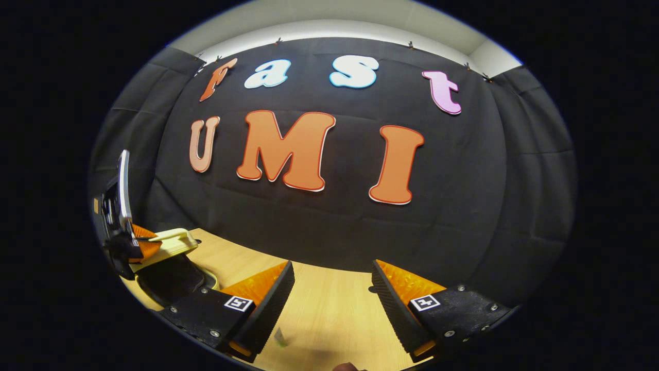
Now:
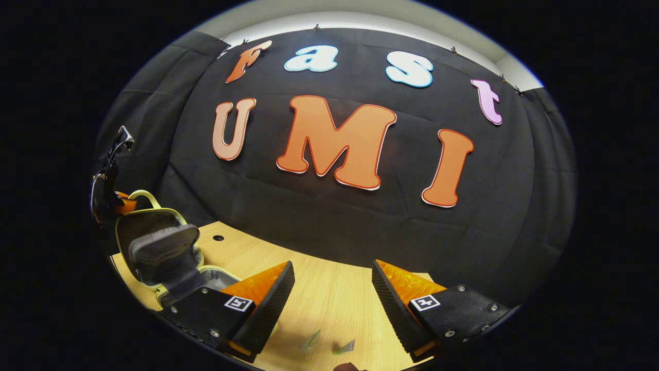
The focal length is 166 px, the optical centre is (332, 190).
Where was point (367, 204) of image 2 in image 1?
[317, 205]
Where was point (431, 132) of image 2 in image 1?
[375, 130]
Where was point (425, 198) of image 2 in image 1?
[373, 196]
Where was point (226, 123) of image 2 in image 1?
[199, 139]
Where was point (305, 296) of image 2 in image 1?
hidden
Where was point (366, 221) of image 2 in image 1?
[317, 221]
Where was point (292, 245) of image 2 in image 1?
[258, 247]
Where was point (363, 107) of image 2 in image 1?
[305, 115]
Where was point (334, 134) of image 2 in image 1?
[280, 143]
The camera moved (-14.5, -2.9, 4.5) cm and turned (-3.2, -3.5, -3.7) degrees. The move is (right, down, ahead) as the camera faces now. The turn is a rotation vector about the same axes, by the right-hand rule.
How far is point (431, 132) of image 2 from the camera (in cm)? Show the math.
Match in image 1: (375, 130)
Lens distortion: too large to triangulate
Depth by eye ≈ 45.7 cm
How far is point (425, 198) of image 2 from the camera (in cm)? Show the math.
Match in image 1: (373, 196)
Lens distortion: too large to triangulate
Depth by eye ≈ 50.6 cm
